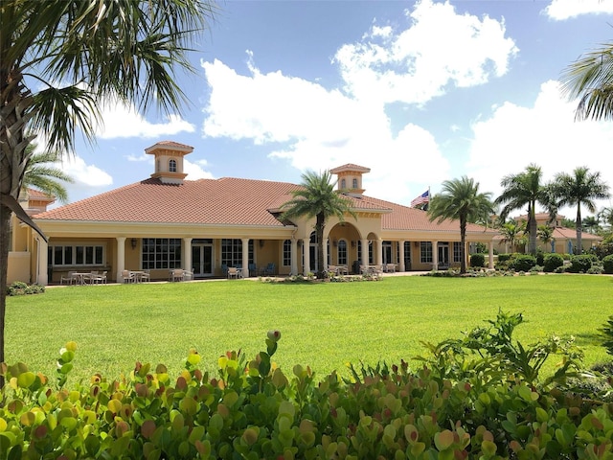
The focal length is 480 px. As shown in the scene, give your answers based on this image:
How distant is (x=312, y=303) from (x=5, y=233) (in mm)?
12531

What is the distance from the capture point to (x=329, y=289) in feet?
72.3

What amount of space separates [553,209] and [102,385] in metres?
54.0

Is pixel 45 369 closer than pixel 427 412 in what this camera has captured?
No

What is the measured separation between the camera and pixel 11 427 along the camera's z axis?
2113mm

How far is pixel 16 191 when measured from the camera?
13.7 feet

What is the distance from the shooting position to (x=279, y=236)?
3222 centimetres

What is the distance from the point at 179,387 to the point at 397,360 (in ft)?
18.2

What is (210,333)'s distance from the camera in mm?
10344

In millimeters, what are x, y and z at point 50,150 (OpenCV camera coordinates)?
(-2817, -869, 5266)

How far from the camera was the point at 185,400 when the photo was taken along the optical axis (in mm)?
2311

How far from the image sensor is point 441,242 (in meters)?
43.9

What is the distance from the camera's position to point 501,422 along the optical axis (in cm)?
240

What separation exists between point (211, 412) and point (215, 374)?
4.63m

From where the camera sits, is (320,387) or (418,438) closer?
(418,438)

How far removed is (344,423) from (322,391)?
0.44 meters

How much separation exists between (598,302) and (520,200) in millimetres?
31072

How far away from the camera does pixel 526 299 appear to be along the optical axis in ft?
56.7

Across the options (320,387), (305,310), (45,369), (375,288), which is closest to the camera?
(320,387)

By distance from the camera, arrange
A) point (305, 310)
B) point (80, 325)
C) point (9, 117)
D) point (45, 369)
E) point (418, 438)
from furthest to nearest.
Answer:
point (305, 310), point (80, 325), point (45, 369), point (9, 117), point (418, 438)

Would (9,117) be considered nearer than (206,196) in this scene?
Yes

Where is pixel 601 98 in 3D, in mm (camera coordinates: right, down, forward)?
(6445, -2873, 10445)

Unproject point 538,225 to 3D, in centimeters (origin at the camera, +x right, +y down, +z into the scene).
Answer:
(3283, -61, 6769)
